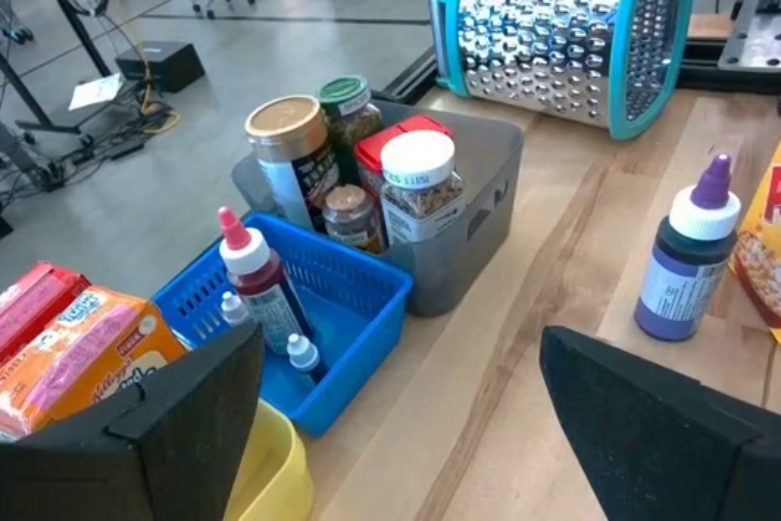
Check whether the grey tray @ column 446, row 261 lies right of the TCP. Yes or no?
Yes
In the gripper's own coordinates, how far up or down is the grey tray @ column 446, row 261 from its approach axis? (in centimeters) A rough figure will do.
5 cm down
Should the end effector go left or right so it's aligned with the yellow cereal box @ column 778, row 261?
Right
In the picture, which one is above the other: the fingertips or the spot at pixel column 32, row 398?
The fingertips
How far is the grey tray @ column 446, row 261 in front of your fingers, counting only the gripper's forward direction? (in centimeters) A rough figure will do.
19 cm
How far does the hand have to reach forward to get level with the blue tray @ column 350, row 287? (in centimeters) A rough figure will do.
22 cm
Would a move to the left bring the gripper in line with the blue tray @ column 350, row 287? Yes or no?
Yes
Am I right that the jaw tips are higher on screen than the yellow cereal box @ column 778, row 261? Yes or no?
No
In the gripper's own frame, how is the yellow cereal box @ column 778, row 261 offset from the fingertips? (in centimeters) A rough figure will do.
22 cm to the right, 4 cm down and 15 cm forward
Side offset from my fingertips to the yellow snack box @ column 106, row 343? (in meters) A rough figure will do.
0.12 m to the left
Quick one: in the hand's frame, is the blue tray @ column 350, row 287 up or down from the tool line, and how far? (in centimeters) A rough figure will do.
8 cm down
